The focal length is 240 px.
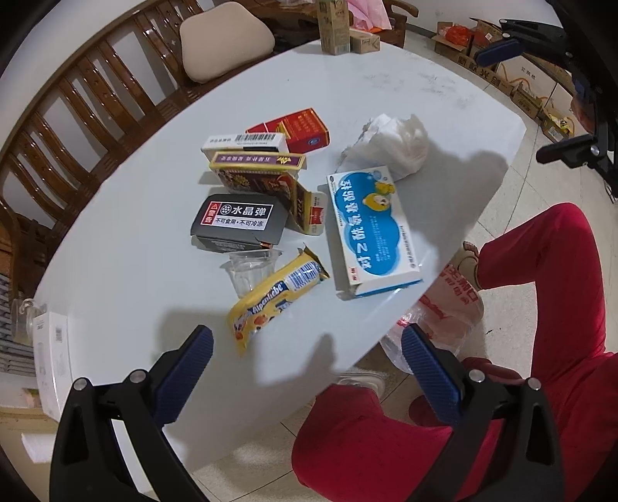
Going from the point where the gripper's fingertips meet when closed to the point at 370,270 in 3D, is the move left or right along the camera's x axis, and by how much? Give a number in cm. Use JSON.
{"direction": "right", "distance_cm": 4.9}

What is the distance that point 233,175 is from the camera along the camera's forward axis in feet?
0.650

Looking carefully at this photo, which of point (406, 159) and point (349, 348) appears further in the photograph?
point (406, 159)

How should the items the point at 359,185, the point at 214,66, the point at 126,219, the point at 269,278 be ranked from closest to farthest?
the point at 269,278 → the point at 359,185 → the point at 126,219 → the point at 214,66

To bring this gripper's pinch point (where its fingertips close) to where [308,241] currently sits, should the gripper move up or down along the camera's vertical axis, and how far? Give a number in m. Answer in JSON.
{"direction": "up", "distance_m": 0.052}

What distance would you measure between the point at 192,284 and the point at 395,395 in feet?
2.153

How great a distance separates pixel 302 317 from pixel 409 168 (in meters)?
0.179

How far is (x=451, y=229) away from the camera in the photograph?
205 mm

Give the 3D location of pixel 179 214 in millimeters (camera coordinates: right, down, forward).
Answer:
(-154, -55, 252)

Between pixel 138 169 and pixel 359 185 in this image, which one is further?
pixel 138 169

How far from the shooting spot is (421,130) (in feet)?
0.720

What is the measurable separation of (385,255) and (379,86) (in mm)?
290

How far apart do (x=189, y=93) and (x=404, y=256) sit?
1115mm

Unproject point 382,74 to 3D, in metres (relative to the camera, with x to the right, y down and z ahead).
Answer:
(0.129, -0.316, 0.297)

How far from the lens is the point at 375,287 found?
0.579 feet

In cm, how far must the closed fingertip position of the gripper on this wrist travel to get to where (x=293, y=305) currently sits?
7.2

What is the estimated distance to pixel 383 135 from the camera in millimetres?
209

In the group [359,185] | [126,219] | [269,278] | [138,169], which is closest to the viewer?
[269,278]

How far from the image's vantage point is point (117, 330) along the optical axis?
0.215 metres

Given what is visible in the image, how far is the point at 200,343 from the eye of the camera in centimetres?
9.4

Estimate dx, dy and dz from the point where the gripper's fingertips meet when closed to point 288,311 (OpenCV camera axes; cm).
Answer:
(-1.6, 0.9, 7.0)

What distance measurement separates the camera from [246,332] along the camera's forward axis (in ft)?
0.582

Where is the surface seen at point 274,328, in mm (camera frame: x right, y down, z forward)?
(-28, 59, 198)

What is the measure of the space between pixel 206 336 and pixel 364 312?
5.26 inches

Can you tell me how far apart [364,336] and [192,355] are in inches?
5.62

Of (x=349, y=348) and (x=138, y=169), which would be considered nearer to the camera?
(x=349, y=348)

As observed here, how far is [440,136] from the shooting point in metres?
0.241
